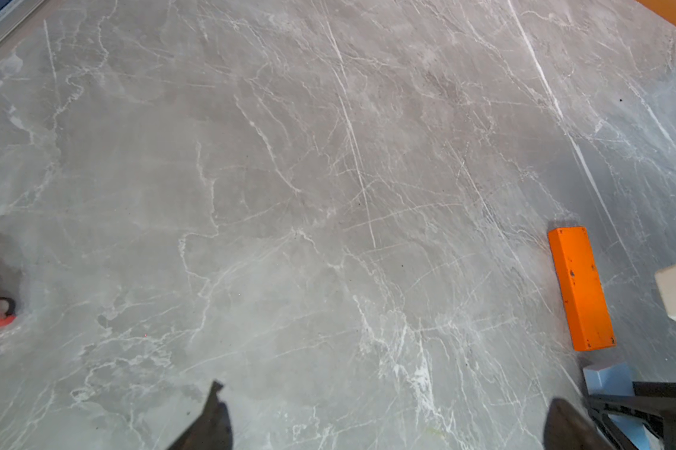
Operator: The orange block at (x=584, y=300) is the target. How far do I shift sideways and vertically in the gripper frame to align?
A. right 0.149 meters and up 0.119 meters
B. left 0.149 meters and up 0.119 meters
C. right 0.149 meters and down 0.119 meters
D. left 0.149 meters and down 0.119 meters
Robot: C
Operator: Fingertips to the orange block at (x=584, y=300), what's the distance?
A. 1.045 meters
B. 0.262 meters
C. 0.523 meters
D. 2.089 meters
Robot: B
